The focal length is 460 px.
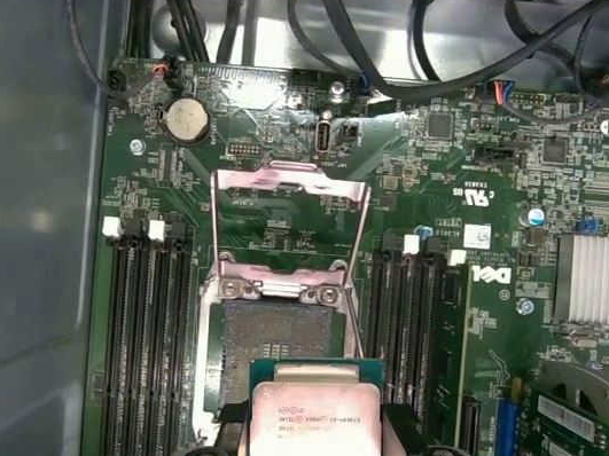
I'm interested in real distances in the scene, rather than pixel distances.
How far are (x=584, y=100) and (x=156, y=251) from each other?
226 mm

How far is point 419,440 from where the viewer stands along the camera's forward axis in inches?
4.51

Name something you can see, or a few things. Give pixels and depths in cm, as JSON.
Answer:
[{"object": "green motherboard", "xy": [440, 196], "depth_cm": 22.8}, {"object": "dark socket", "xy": [274, 346], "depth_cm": 21.5}, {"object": "cpu", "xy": [317, 441], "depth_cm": 14.4}]

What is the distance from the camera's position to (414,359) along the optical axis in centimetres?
22.0

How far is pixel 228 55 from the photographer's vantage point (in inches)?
9.54

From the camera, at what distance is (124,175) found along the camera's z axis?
0.22 meters

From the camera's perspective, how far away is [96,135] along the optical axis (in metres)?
0.22

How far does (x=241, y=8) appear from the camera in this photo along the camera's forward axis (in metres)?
0.24

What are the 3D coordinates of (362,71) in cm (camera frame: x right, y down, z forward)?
(2.5, -6.7, 19.9)

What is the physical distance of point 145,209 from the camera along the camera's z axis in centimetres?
22.2

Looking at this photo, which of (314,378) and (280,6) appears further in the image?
(280,6)

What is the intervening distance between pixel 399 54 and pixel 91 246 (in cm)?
18.6

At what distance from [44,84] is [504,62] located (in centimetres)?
20.1

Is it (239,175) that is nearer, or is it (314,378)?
(314,378)

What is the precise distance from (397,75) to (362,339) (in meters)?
0.14

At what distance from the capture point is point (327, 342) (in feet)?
0.72

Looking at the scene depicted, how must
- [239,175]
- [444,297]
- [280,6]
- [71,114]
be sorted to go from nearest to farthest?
[239,175]
[71,114]
[444,297]
[280,6]

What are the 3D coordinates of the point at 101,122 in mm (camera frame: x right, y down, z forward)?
(-99, -52, 220)
